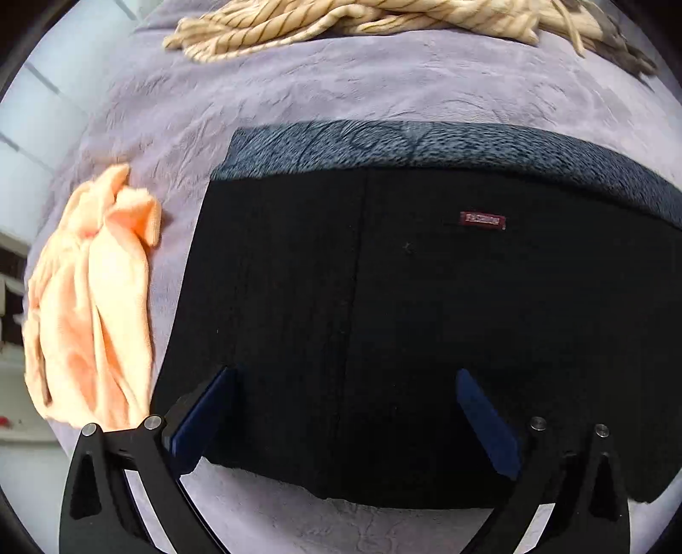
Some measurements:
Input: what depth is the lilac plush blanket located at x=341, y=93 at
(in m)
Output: 0.163
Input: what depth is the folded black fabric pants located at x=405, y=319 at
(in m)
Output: 0.121
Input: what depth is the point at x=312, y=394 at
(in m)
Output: 0.123
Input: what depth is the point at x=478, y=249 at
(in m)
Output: 0.119
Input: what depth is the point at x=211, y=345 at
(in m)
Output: 0.143
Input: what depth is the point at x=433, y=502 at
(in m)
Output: 0.095
